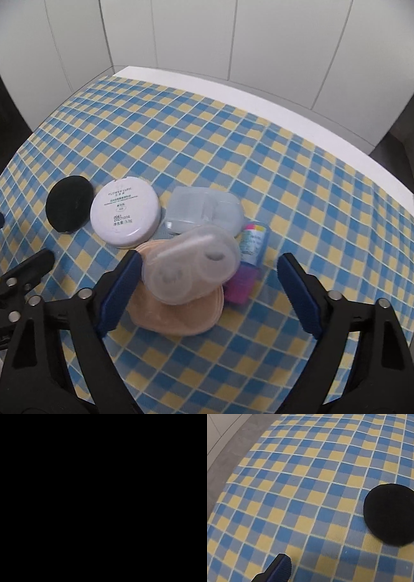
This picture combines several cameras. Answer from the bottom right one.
Between the checked cloth at pixel 330,477 and the spot at pixel 358,524, the one that comes first in depth is the spot at pixel 358,524.
In this image, the depth of the spot at pixel 401,426 is roughly 188 millimeters.
The camera depth at the spot at pixel 404,438 is 176 millimeters.
From the viewpoint, the spot at pixel 266,438 is farther than the spot at pixel 323,505 by approximately 77 millimeters.
When the spot at pixel 281,420 and the spot at pixel 374,560 are compared by distance to the camera, the closer is the spot at pixel 374,560.
The straight-line distance between the checked cloth at pixel 330,477 and the spot at pixel 401,426 is 126 millimeters.
A string stretched from the spot at pixel 358,524 to the spot at pixel 374,560 would measure 32 millimeters.
